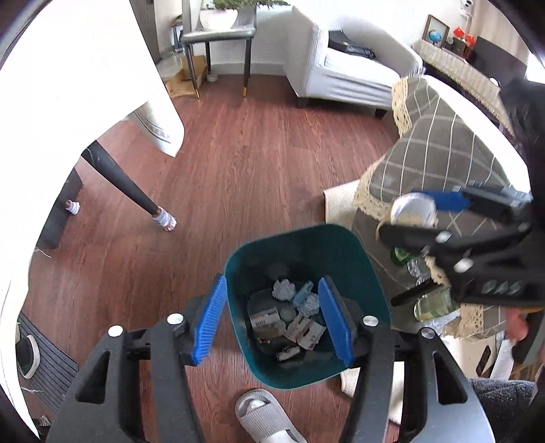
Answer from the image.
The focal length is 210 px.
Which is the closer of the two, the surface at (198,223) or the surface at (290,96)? the surface at (198,223)
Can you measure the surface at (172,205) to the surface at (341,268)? around 57.3 centimetres
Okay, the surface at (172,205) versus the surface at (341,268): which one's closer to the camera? the surface at (341,268)
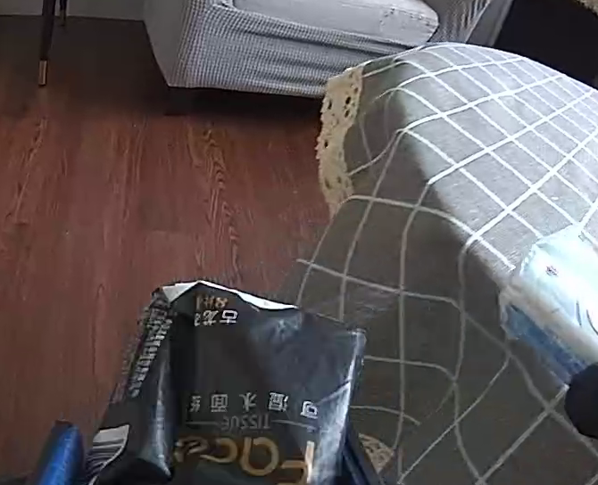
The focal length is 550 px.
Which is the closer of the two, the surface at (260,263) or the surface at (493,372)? the surface at (493,372)
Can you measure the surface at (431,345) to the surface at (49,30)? around 118.5 centimetres
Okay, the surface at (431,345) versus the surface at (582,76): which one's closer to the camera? the surface at (431,345)
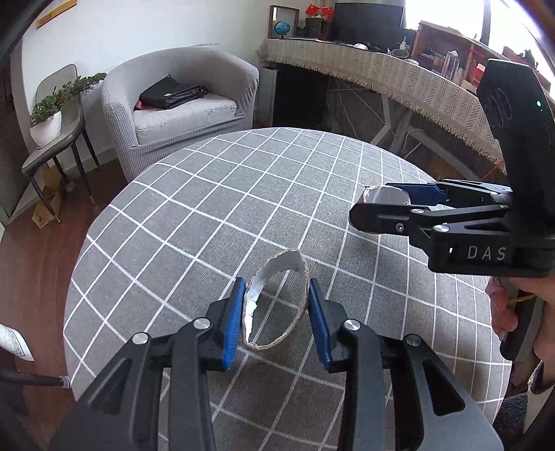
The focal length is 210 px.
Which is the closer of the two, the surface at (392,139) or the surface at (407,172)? the surface at (407,172)
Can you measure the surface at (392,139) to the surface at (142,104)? around 139.4 centimetres
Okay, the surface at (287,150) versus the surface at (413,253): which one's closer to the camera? the surface at (413,253)
